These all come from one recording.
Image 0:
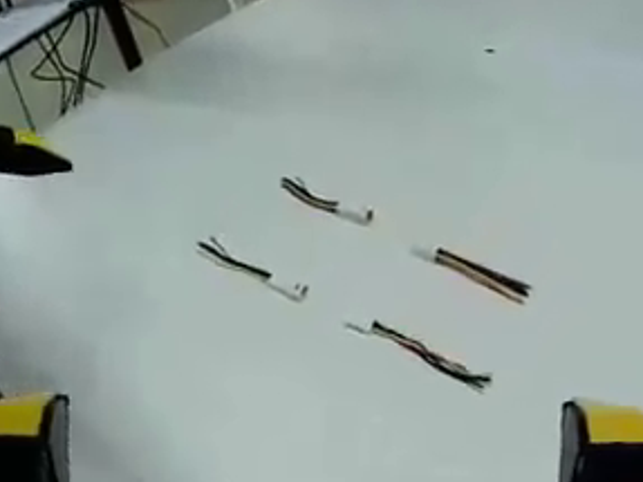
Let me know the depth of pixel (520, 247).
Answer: Close to 12.0 inches.
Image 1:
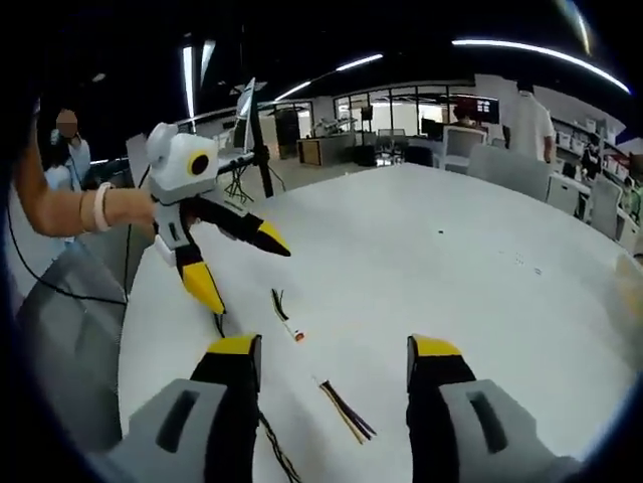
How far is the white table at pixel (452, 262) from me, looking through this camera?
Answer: That's 11.6 inches.
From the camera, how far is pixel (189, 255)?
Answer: About 6.6 inches from the camera.
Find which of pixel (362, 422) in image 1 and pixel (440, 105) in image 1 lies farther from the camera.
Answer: Pixel (440, 105) in image 1 sits farther back.
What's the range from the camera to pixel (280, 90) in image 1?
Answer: Maybe 199.1 inches.
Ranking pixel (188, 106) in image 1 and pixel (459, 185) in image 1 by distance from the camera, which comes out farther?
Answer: Farther: pixel (188, 106) in image 1
